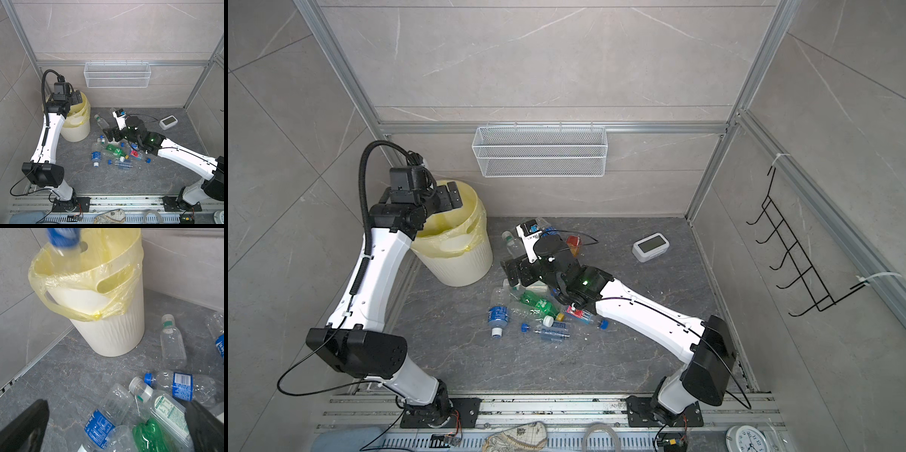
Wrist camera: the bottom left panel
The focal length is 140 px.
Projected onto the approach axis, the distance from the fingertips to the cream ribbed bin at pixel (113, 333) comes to 27.1 cm.
